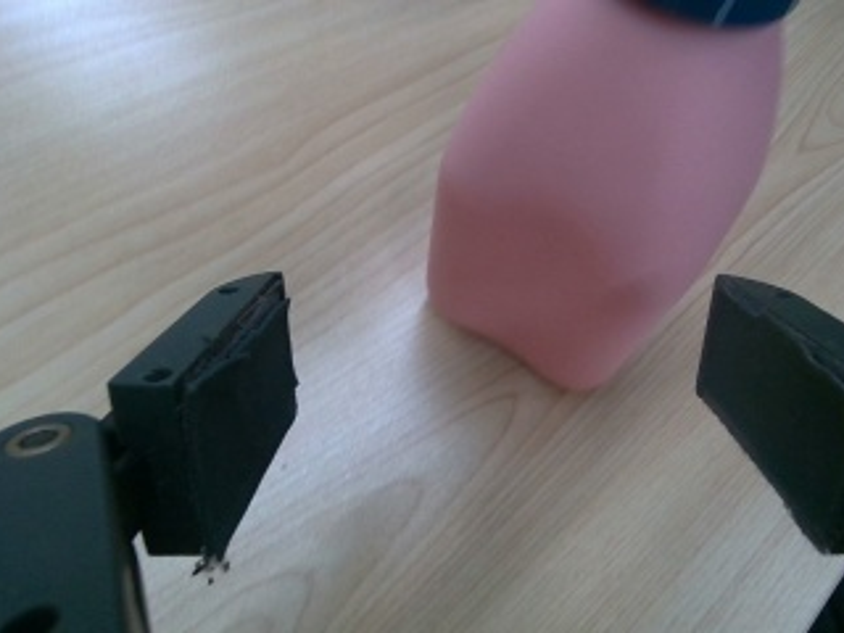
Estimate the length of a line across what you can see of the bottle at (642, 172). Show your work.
Actual size ≈ 6.1 cm
Endpoints: (488, 80), (729, 225)
Size in pixels = √((729 − 488)² + (225 − 80)²) = 281 px
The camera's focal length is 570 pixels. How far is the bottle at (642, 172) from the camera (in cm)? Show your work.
Distance from the camera = focal length × actual size ÷ size in pixels = 570 × 6.1 ÷ 281 = 12.4 cm
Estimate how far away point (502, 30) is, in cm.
26.6
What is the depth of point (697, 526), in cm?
16.6
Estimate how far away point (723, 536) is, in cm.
16.5
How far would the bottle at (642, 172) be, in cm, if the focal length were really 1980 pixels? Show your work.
Distance from the camera = focal length × actual size ÷ size in pixels = 1980 × 6.1 ÷ 281 = 43.0 cm
